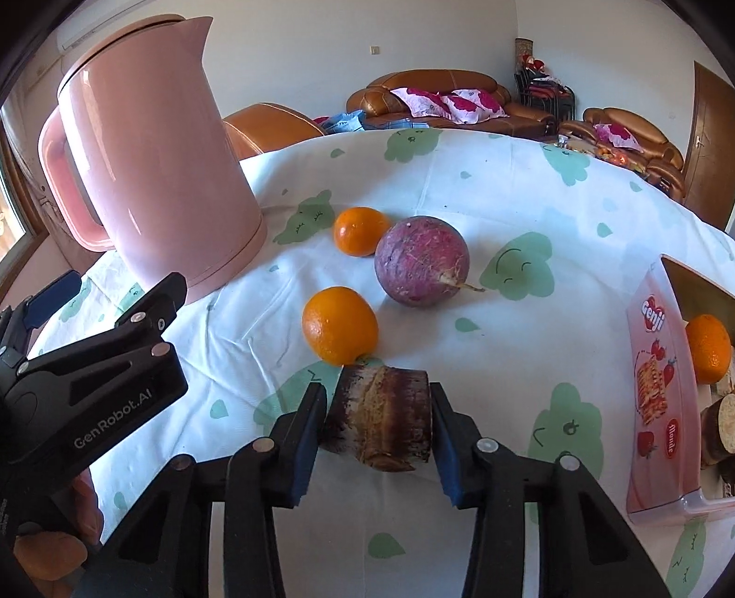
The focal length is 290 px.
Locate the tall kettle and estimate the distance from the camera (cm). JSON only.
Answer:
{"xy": [155, 158], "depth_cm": 13.8}

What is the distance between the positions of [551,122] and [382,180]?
3.41 m

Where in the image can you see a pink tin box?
(654,392)

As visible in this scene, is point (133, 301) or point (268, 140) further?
point (268, 140)

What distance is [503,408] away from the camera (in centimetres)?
11.4

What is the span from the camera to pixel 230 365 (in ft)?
0.49

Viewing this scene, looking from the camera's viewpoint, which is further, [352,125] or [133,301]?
[352,125]

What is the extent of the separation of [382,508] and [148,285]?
0.774 feet

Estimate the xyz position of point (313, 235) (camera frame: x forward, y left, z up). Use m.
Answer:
(0.228, 0.044, 0.052)

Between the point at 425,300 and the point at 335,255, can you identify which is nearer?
the point at 425,300

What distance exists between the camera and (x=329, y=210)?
23.4 centimetres

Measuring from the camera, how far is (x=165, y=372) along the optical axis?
71 mm

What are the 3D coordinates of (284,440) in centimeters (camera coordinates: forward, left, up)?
(7.7, 2.5, -4.2)

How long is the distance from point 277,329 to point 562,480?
0.521ft

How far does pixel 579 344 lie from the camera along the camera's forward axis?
0.416ft

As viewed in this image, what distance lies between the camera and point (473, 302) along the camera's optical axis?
161 millimetres

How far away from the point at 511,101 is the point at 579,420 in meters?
3.76

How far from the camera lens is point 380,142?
232 millimetres

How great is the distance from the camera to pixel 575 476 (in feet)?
0.17

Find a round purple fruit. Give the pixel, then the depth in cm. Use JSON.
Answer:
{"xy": [422, 261], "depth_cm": 13.6}
